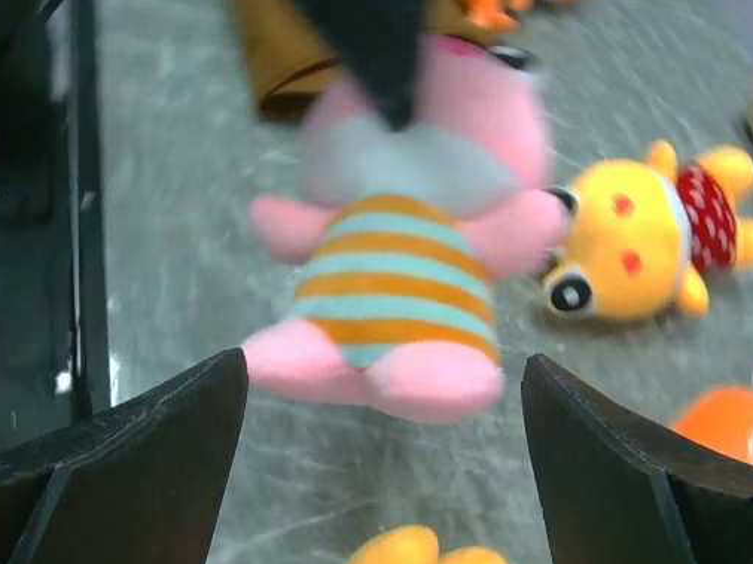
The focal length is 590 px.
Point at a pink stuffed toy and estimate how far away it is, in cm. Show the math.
Position in the image: (424, 213)
Edge pixels: (373, 407), (442, 37)
Span in the image = √((442 − 373)² + (407 − 37)²) = 376 px
Physical span ≈ 15.3 cm
Depth = focal length × physical span ÷ span in the image = 590 × 15.3 ÷ 376 = 24.0 cm
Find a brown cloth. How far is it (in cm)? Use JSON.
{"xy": [292, 64], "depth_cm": 44.7}
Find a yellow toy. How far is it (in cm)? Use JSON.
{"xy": [655, 222], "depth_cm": 40.0}
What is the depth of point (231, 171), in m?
0.45
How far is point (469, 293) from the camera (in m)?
0.22
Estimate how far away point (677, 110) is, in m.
0.61
